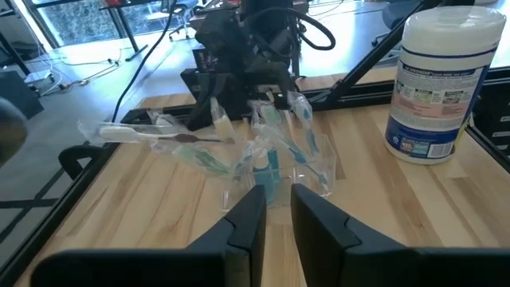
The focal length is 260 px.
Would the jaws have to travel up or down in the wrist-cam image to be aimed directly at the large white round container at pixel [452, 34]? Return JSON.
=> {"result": "up"}
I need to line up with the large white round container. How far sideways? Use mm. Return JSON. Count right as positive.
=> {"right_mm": 217}
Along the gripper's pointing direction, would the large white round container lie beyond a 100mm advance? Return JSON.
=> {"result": true}
